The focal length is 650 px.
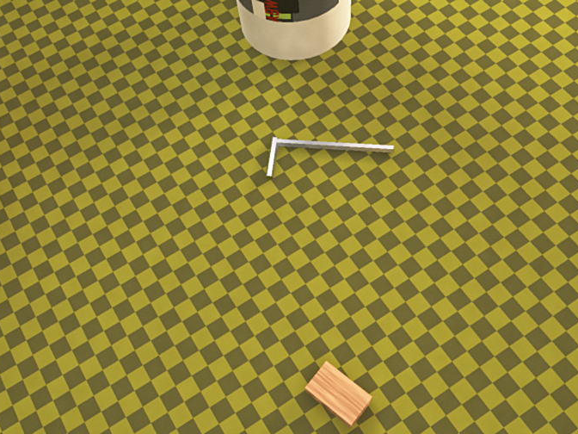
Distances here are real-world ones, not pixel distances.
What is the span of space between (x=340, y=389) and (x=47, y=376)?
0.180 m

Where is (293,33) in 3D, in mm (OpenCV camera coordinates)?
(3, -134, 476)

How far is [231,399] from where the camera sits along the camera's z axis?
15.15 inches

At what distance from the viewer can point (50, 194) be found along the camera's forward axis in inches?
18.16

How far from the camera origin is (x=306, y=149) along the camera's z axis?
0.463m

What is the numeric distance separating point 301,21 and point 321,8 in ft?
0.054

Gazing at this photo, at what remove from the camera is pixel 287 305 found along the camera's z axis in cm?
41.0

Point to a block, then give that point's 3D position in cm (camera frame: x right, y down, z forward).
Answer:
(338, 394), at (2.8, 10.1, 37.2)

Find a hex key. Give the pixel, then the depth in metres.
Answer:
(318, 145), 0.459 metres

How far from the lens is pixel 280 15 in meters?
0.461

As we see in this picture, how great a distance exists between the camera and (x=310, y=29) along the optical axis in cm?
47.6

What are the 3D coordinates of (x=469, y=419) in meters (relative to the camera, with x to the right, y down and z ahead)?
(0.102, 0.115, 0.370)

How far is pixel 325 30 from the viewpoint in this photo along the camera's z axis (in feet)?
1.587

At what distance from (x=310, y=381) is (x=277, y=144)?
171 mm

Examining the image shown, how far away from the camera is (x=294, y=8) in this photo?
1.491 ft

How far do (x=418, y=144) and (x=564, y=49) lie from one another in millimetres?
139
